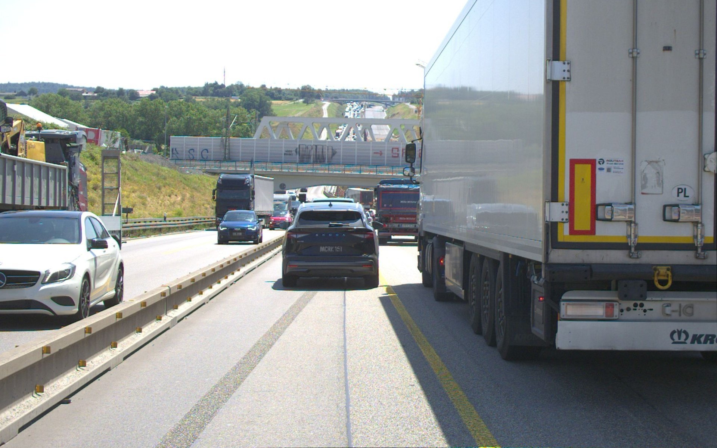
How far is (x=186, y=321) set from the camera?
1609cm

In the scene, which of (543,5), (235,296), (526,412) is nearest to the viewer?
(526,412)

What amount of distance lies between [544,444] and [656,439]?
0.77 m

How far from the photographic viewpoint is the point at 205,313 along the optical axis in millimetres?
17821

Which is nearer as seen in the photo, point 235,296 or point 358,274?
point 235,296

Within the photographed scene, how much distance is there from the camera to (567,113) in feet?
29.7

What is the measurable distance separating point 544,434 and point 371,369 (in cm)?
344

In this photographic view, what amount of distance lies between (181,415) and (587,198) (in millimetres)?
3270

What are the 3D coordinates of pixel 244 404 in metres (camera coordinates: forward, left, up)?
(9.75, 0.85, -1.40)

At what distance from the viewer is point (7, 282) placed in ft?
52.5

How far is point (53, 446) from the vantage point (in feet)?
26.0

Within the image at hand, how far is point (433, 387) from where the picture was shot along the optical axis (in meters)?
10.7

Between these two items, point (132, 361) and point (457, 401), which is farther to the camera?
point (132, 361)

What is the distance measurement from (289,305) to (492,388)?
886 centimetres

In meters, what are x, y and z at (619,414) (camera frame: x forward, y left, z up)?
(9.43, -1.94, -1.43)

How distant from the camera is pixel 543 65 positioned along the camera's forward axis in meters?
10.2

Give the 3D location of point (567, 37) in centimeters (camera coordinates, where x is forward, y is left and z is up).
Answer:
(900, -149, 127)

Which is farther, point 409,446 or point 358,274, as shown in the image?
point 358,274

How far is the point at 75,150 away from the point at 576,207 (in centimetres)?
2641

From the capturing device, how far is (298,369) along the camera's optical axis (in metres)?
11.8

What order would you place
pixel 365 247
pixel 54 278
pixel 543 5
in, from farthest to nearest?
pixel 365 247
pixel 54 278
pixel 543 5

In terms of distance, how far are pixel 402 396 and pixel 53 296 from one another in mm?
7169

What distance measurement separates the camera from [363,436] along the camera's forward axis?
837 cm
